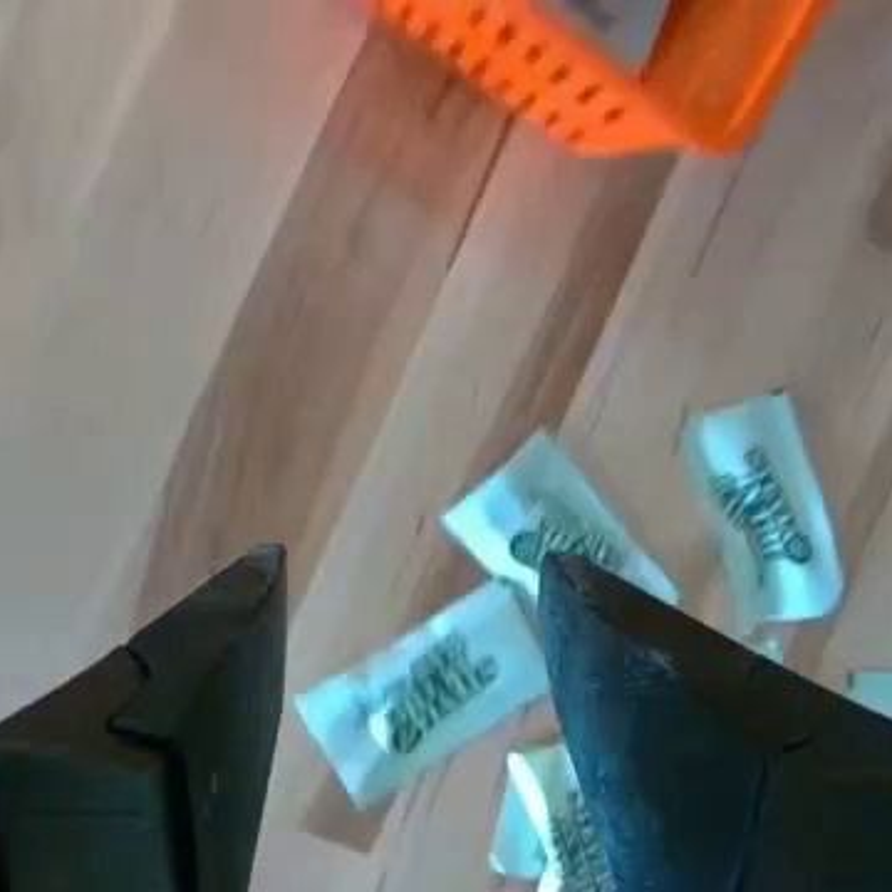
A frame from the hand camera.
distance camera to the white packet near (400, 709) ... 21 cm.
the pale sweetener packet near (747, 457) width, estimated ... 3 cm.
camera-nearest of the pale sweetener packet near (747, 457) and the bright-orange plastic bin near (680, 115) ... The bright-orange plastic bin.
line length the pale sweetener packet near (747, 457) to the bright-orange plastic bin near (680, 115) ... 10 cm.
